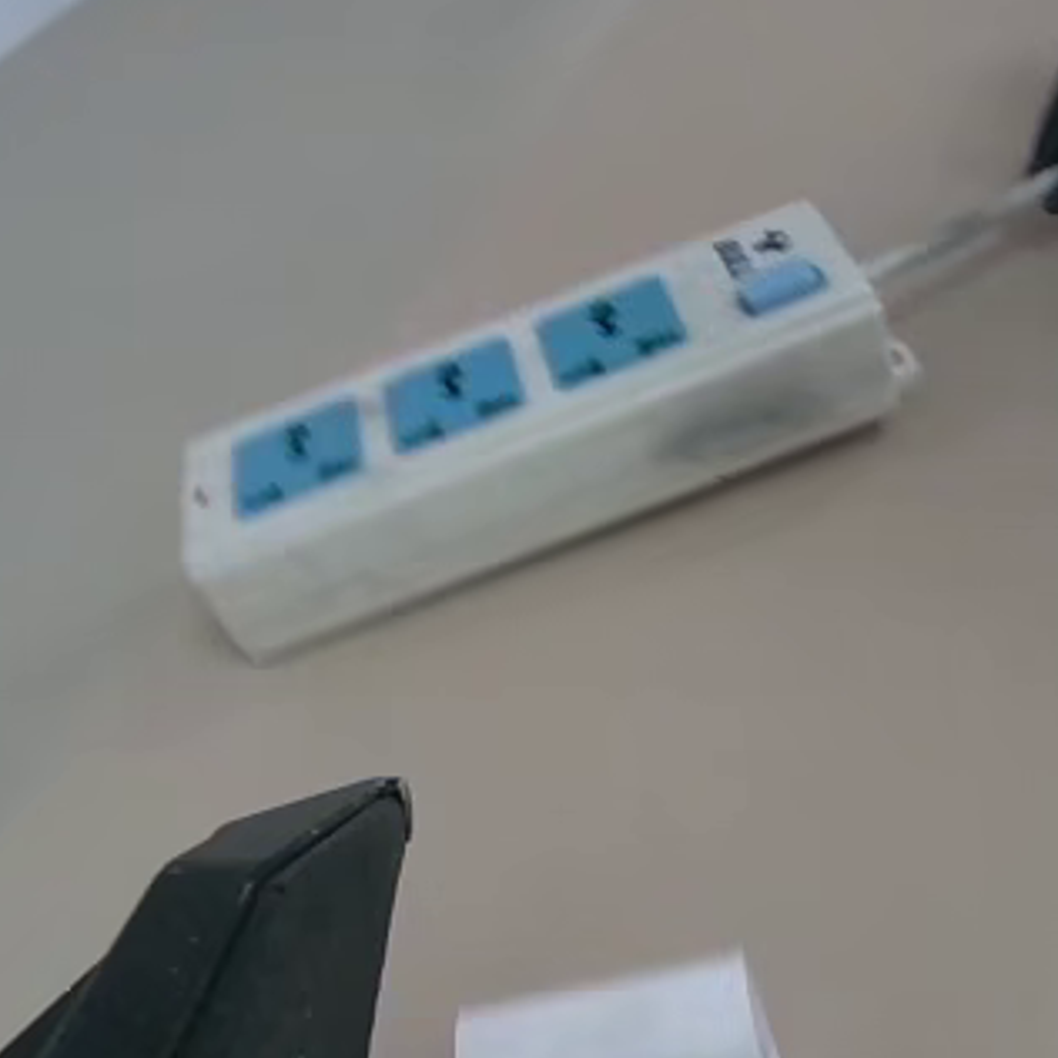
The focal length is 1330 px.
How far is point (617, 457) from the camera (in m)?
0.301
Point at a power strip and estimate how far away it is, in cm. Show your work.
Position in the image: (701, 363)
Opposite edges: (185, 568), (876, 293)
Size in the image = √((876 − 185)² + (568 − 293)²) = 744 px
Real size ≈ 16.5 cm
Depth = focal length × real size / size in the image = 1330 × 16.5 / 744 = 29.5 cm
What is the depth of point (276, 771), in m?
0.282
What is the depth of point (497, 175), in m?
0.441
